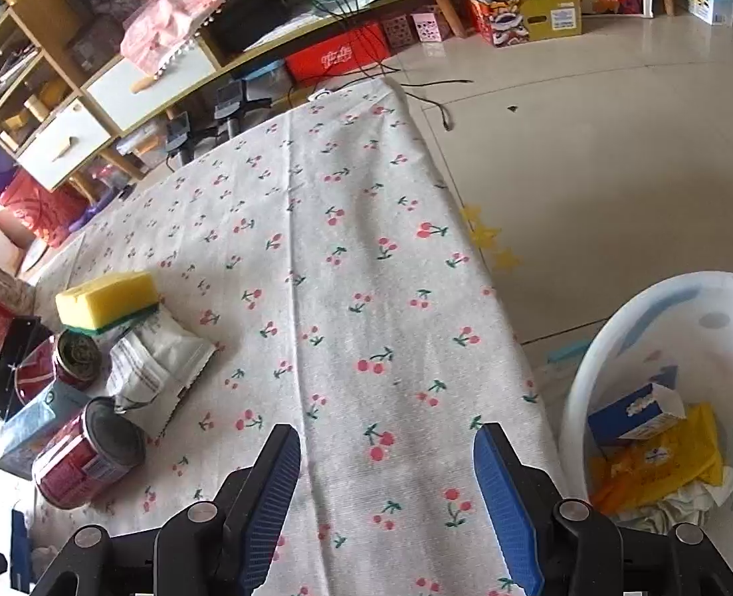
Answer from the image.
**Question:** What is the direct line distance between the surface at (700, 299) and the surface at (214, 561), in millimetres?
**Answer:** Straight line: 252 millimetres.

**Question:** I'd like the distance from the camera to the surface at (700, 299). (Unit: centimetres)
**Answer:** 17.7 centimetres or so.

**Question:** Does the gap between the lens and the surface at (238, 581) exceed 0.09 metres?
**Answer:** No

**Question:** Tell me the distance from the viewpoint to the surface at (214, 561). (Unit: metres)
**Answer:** About 0.063 metres.

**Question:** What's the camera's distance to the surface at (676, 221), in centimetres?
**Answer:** Around 50.3 centimetres.

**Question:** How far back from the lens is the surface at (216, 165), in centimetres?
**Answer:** The depth is 36.6 centimetres.

